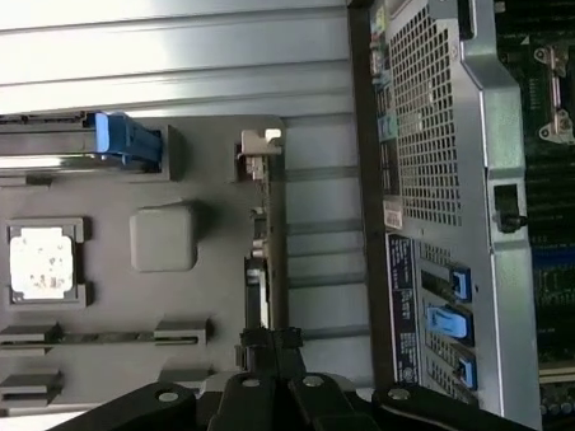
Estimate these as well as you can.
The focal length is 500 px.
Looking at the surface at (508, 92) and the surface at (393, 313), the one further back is the surface at (393, 313).
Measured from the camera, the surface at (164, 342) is 0.340 m away.
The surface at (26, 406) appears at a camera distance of 0.339 m.
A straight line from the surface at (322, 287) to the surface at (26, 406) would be 0.224 m long.
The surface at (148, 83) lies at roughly 0.358 m from the camera.
